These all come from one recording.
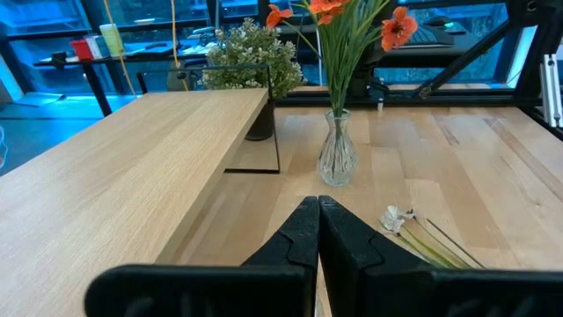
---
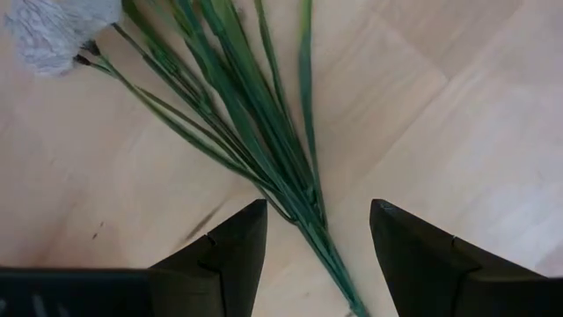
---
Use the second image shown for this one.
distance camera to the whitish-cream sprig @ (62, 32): 12 centimeters.
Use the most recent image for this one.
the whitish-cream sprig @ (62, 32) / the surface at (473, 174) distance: 19 centimeters.
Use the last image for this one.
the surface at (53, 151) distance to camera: 13 centimeters.
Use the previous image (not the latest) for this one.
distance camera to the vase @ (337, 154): 42 centimeters.
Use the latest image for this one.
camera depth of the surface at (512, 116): 13 centimeters.
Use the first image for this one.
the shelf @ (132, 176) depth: 24 centimeters.
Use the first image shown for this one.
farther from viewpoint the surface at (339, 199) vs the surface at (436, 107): The surface at (436, 107).
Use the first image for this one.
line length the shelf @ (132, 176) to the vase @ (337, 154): 28 centimeters.
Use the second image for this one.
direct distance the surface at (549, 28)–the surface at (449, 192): 8 centimeters.
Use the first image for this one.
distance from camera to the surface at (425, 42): 92 centimeters.
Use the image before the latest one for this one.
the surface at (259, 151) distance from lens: 56 centimeters.
